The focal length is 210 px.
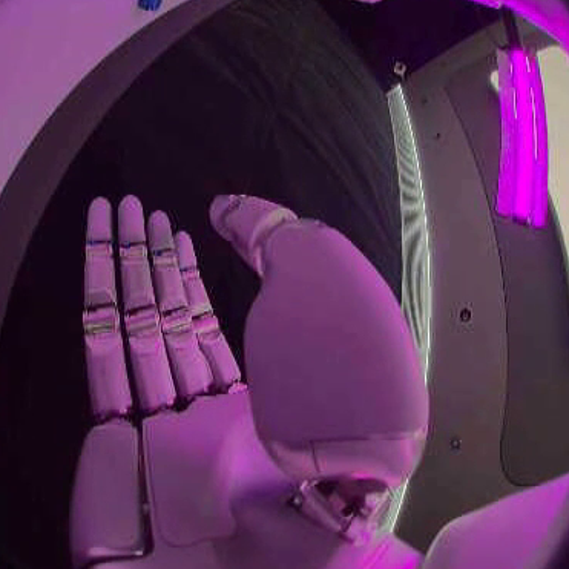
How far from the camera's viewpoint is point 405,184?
1.899m

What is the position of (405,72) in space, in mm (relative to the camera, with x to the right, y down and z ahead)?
(1674, -2102, 1897)

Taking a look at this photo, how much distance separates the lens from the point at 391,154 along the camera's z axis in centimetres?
184.6

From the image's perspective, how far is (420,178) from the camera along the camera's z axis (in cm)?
179.9

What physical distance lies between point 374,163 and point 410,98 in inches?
54.97

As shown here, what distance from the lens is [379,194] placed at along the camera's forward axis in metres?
1.472

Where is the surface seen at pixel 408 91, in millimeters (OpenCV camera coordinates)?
(1645, -1859, 1918)

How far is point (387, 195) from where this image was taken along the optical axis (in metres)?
1.588

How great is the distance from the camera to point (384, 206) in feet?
4.970

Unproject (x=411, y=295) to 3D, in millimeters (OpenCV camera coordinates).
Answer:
(1140, 87, 1685)

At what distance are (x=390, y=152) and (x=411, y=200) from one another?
43.3cm

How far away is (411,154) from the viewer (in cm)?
188.2

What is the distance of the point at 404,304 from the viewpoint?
1.669 metres

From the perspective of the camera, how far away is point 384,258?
1.453 meters
